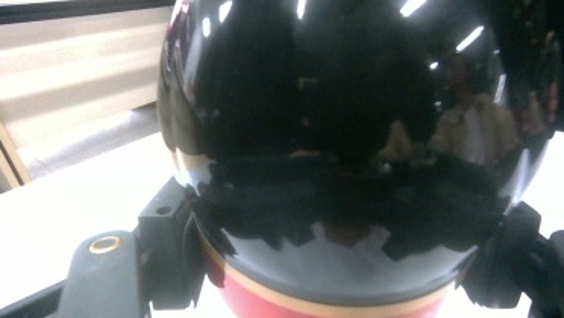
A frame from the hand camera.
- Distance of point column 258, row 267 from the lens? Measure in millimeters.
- 65mm
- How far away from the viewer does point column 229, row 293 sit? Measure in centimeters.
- 7.9cm
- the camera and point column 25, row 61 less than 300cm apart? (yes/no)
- yes
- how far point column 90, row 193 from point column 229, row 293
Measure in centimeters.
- 28.9cm
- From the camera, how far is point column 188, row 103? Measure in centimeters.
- 5.4cm
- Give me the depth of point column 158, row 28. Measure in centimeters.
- 147.9cm
